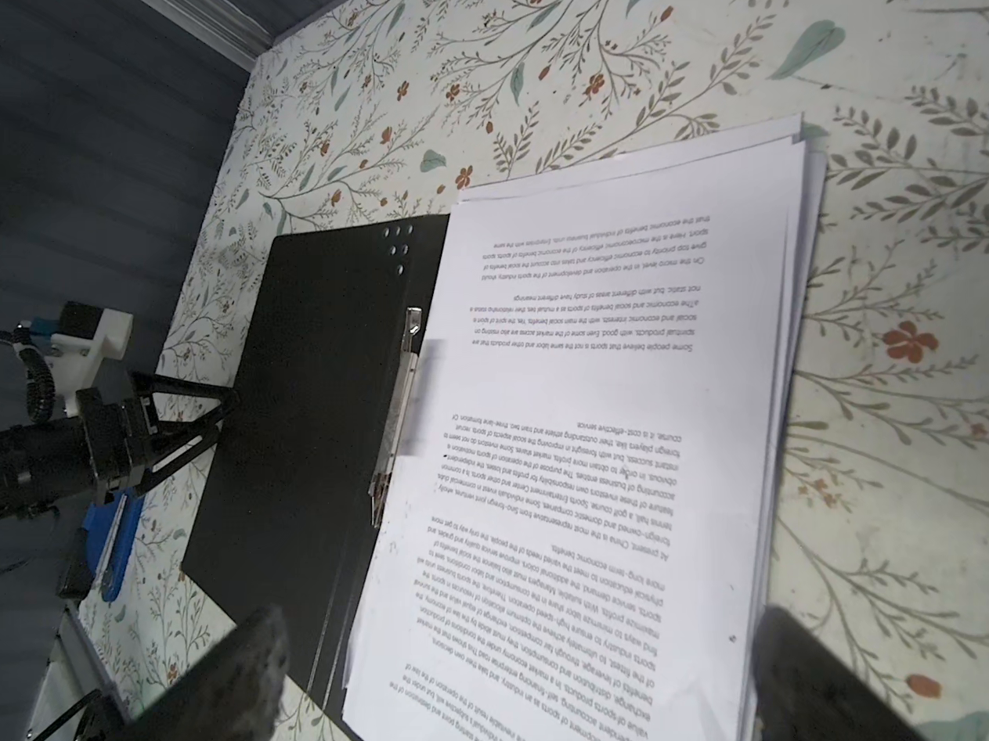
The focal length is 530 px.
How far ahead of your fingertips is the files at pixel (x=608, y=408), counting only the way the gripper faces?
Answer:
14.7 cm ahead.
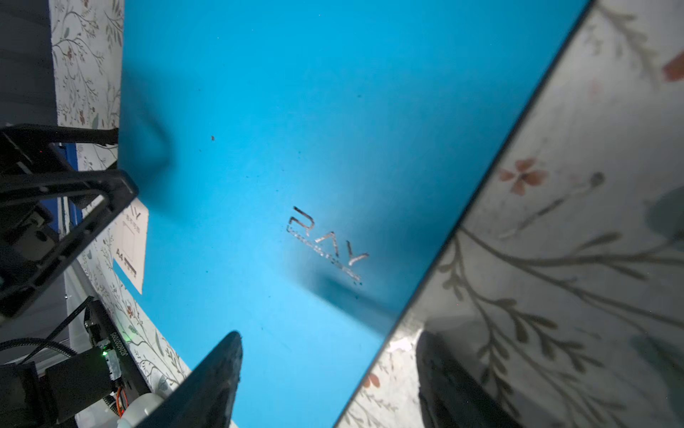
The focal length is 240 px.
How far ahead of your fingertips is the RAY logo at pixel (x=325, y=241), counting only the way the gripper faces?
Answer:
3.1 cm ahead.
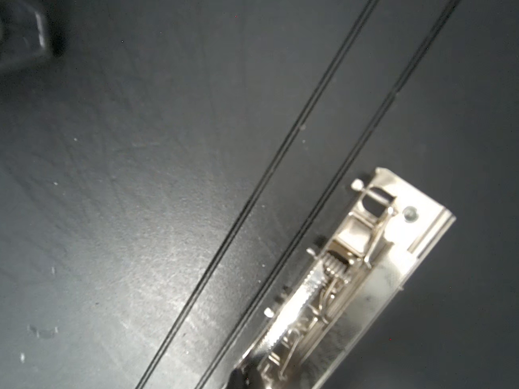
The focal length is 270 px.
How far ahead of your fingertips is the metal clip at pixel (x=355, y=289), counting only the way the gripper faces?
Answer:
0.9 cm ahead.
